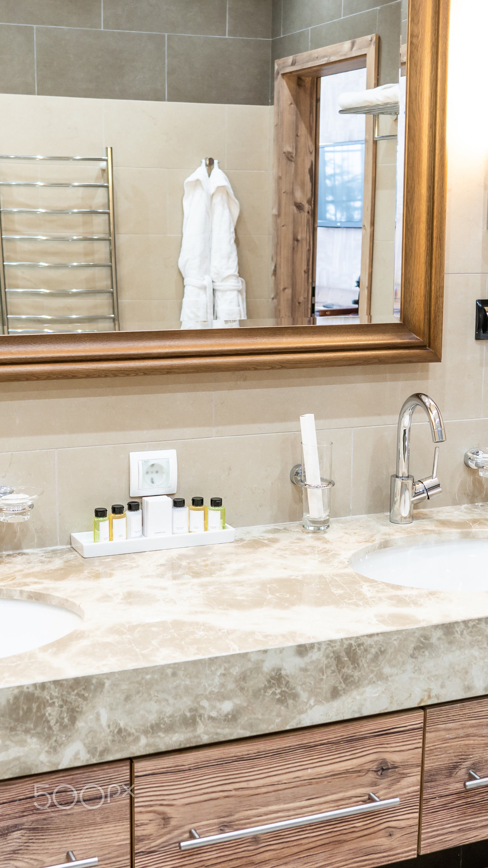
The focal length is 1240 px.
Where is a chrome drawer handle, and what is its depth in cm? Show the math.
Position in the image: (289, 824)
Endpoints: (180, 844), (398, 800)
Span in the image = sqrt((398 - 180)^2 + (844 - 800)^2) = 222 px
True span: about 34.0 cm
Distance from the camera = focal length * true span / span in the image = 1240 * 34.0 / 222 = 189.9 cm
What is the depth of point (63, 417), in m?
2.197
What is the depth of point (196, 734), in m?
1.815
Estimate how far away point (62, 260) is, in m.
2.140
